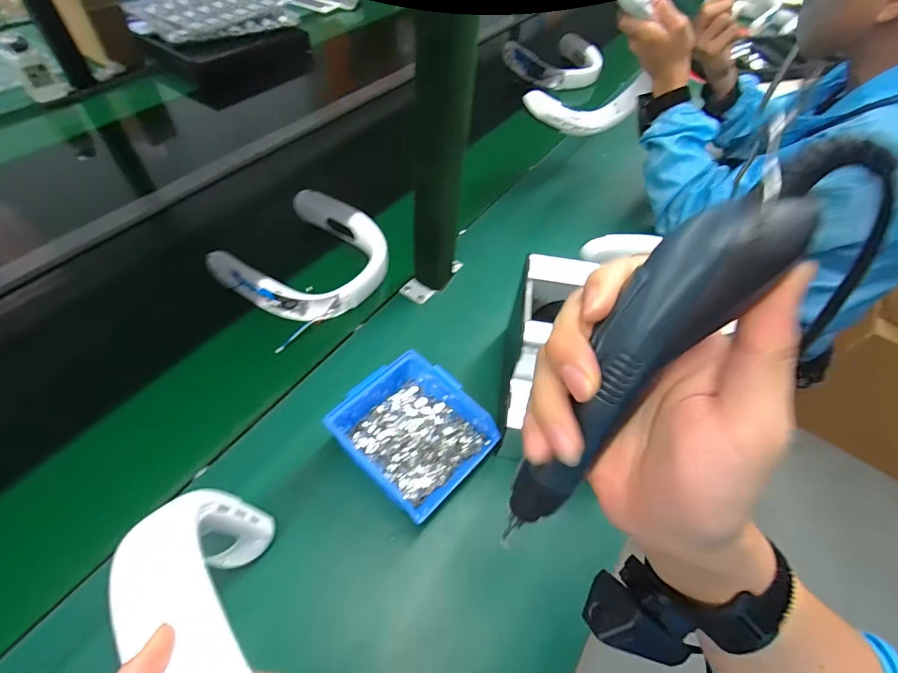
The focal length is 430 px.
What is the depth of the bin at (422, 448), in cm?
44.7
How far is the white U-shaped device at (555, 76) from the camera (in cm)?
112.0
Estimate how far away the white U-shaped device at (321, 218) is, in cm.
60.8
